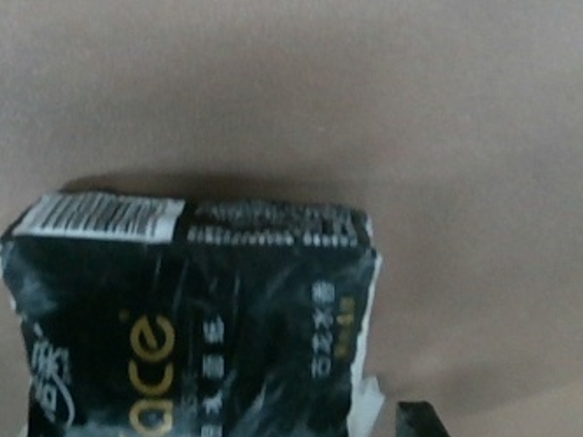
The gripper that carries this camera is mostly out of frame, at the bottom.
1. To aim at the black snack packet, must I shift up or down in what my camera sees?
Up
